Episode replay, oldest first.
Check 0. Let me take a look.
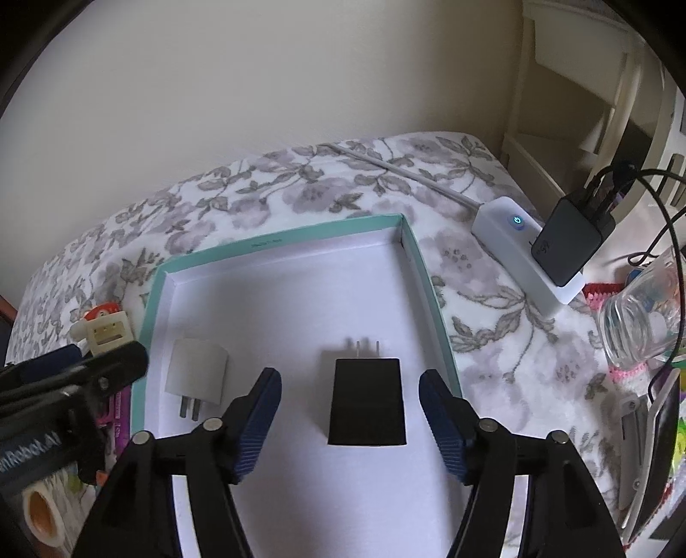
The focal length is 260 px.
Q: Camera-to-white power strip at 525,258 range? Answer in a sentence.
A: Its depth is about 17.5 centimeters.
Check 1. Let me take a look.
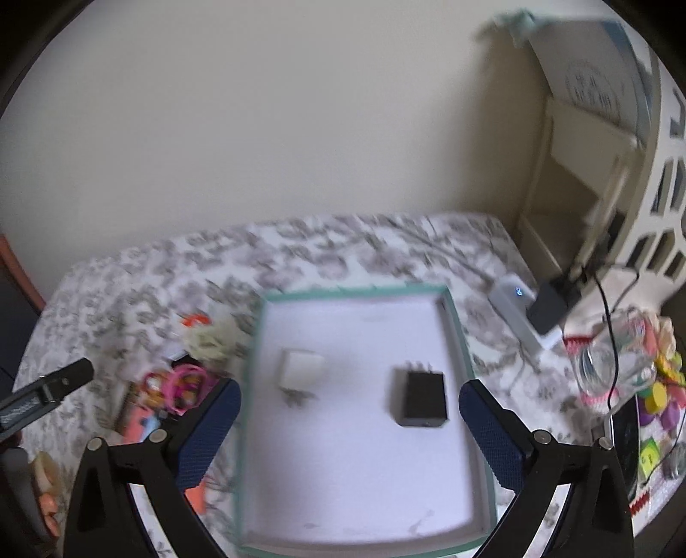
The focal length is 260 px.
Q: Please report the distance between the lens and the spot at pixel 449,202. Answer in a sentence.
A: The depth is 46.8 centimeters.
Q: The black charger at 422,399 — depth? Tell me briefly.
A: About 22.5 centimeters from the camera.
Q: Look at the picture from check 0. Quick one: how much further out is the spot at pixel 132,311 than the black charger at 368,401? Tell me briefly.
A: 8.5 centimeters.
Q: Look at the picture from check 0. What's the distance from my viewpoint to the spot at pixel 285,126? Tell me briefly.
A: Looks like 31.6 centimeters.
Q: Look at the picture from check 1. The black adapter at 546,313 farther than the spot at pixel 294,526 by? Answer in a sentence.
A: Depth difference is 5.9 centimeters.
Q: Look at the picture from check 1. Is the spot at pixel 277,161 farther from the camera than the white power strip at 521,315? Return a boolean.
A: true
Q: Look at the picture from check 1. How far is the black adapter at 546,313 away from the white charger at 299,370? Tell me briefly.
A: About 27.8 centimeters apart.
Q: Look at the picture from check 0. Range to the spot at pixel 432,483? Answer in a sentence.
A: I'd estimate 13.0 centimeters.
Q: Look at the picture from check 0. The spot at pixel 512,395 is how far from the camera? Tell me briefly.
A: 15.2 centimeters.
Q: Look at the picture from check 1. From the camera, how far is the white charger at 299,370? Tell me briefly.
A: About 25.5 centimeters.
